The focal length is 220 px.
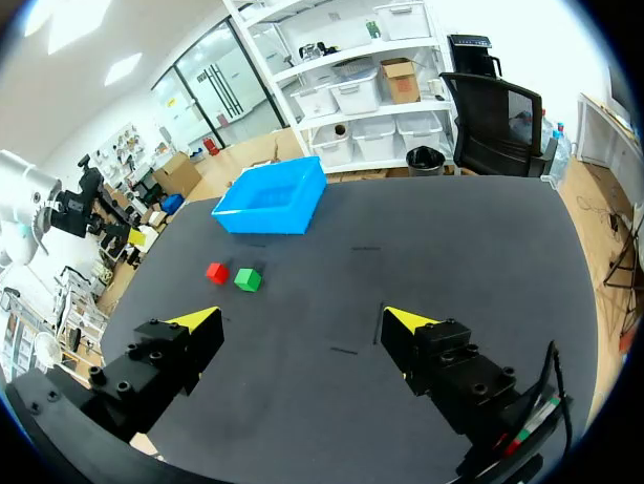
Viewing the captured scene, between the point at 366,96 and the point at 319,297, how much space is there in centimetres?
122.2

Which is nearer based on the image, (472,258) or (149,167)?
(472,258)

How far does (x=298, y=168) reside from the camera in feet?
1.593

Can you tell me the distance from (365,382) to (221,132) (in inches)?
176.64

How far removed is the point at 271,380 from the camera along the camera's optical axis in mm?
253

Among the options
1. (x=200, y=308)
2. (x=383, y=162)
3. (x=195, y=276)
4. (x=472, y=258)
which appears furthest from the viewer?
(x=383, y=162)

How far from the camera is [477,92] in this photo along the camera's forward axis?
0.559 meters

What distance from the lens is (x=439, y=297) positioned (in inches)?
9.88

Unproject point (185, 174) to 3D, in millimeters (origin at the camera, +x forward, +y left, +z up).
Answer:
(2825, 2091, 1019)

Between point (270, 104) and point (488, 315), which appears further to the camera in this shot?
point (270, 104)

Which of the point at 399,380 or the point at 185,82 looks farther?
the point at 185,82

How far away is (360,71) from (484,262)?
1409mm

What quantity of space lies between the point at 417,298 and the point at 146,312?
61.7cm

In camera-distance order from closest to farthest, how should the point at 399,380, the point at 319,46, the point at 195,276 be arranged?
the point at 399,380 < the point at 195,276 < the point at 319,46

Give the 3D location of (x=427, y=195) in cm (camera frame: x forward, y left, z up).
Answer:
(36.8, -19.4, 8.3)

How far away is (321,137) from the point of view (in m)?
1.593

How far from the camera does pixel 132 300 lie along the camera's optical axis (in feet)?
1.582

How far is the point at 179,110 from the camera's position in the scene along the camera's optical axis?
127.88 inches

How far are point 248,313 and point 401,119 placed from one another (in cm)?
159.8

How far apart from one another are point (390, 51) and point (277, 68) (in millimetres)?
2001

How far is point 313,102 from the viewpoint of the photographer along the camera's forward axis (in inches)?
50.43

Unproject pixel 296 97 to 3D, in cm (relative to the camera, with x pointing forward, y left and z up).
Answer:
(127.8, 16.6, 98.8)

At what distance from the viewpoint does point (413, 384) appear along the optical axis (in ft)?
0.228
